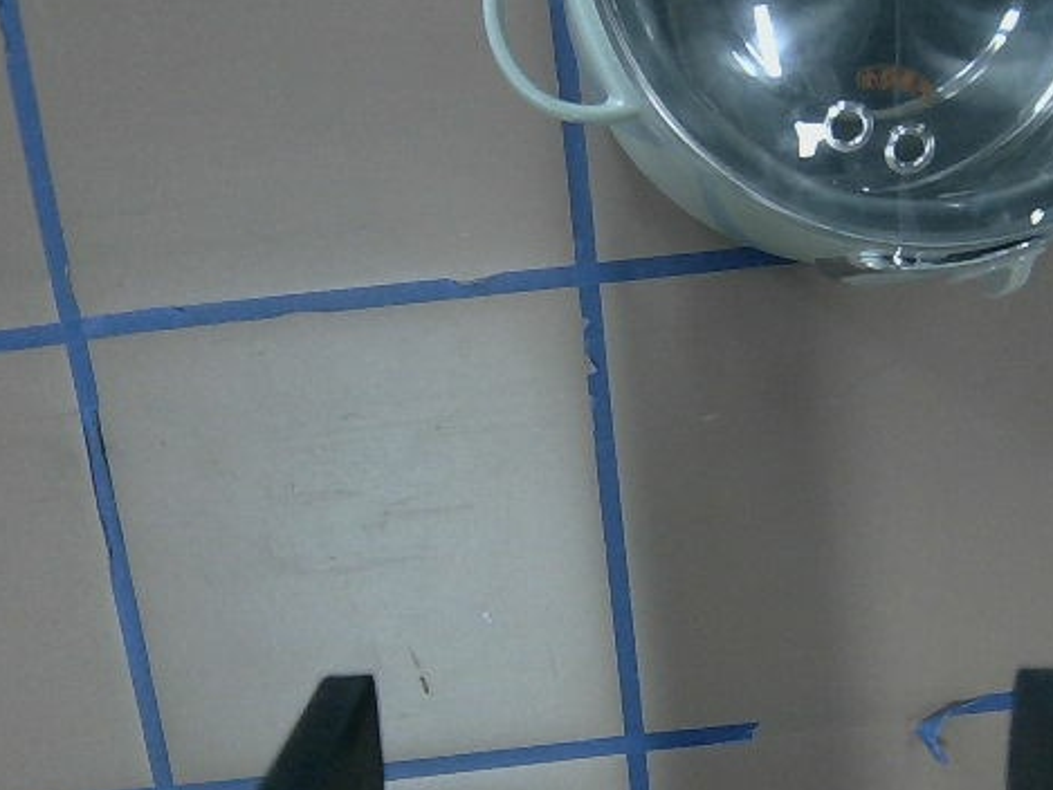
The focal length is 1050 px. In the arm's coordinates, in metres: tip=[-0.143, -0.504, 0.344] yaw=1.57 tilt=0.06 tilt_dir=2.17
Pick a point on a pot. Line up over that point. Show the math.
Pot: pixel (892, 93)
Where the gripper would land: (625, 400)
Error right in the picture ≈ 0.112 m
Error up in the picture ≈ 0.132 m
Picture right, in the arm's axes = (cos(yaw), sin(yaw)) = (cos(1.57), sin(1.57)) = (0.001, 1.000)
Picture up, in the arm's axes = (-sin(yaw), cos(yaw)) = (-1.000, 0.001)
Move = error right * picture right + error up * picture up = 0.112 * (0.001, 1.000) + 0.132 * (-1.000, 0.001) = (-0.132, 0.112) m
Target = tip + move = (-0.143, -0.504) + (-0.132, 0.112) = (-0.275, -0.392) m
Distance to move = sqrt((-0.132)^2 + 0.112^2) = 0.173 m
Lined up before the move (within 0.02 m)? 0.173 >= 0.02, so no
